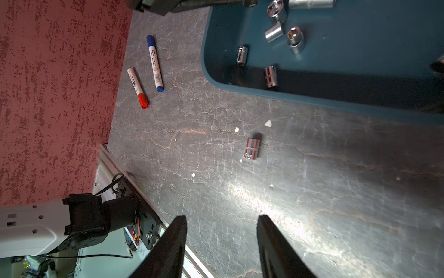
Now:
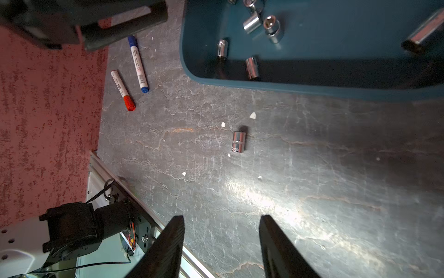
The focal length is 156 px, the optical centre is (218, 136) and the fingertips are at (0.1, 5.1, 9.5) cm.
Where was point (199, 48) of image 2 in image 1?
[219, 53]
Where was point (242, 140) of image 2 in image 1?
[256, 147]
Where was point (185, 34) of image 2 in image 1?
[207, 39]
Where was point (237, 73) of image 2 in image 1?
[255, 80]
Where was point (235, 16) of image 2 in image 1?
[256, 24]
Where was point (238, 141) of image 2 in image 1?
[252, 147]
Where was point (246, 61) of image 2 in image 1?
[266, 69]
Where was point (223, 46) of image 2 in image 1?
[242, 52]
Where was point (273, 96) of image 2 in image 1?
[290, 105]
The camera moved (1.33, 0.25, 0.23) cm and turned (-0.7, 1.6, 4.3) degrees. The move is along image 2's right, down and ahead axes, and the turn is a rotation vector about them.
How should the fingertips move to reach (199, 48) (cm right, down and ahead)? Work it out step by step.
In image 1: (219, 53)
Lens distortion: small
Without the rotation = (219, 53) rotated by (0.7, -1.6, -4.3) degrees = (208, 51)
Parallax in x = 208 - 199 = 9 px, too small to triangulate
Depth by eye: about 21.1 cm
Right of the camera: about -2.6 cm
Down from the camera: about -11.0 cm
Offset = (right, down, depth) - fingertips = (-2.6, -11.0, 21.1) - (0.1, 5.1, 9.5) = (-2.7, -16.1, 11.6) cm
Between the fingers? no
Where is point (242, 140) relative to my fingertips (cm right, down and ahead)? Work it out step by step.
In image 1: (256, 147)
Lens distortion: small
Without the rotation = (256, 147) rotated by (0.7, -1.6, -4.3) degrees = (252, 142)
Parallax in x = 252 - 242 = 10 px
Pixels from centre = 252 - 218 = 34 px
Depth = (focal length * move right - pixels from centre * move ahead) / parallax = (156 * 1.33 - 34 * 0.23) / 10 = (207.48 - 7.82) / 10 = 199.66 / 10 = 20.0 cm
Right of the camera = (x - centre x) * depth / focal length = (242 - 218) * 20.0 / 156 = 3.1 cm
Down from the camera = (y - centre y) * depth / focal length = (140 - 136) * 20.0 / 156 = 0.5 cm
Offset = (right, down, depth) - fingertips = (3.1, 0.5, 20.0) - (0.1, 5.1, 9.5) = (3.0, -4.6, 10.5) cm
Between the fingers? no
